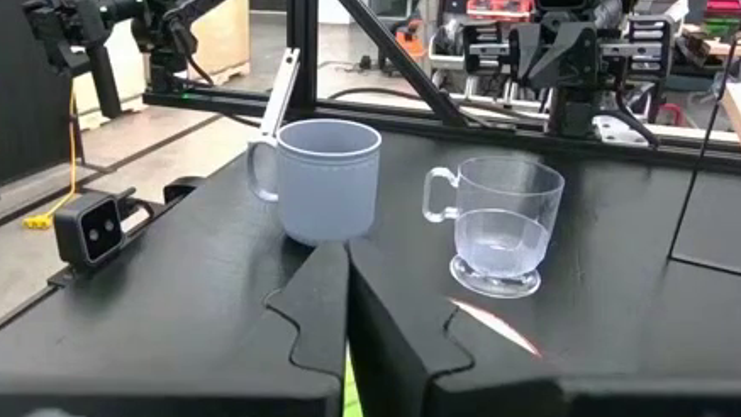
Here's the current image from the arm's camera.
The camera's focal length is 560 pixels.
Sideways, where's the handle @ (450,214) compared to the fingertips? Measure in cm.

right: 11.7

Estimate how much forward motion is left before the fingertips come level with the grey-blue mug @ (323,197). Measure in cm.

30.4

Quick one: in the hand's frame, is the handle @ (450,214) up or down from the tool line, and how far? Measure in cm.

down: 13.3

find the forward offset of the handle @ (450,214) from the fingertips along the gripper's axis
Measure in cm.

30.5

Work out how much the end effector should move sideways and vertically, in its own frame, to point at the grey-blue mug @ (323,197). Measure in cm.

right: 1.5, then down: 11.8

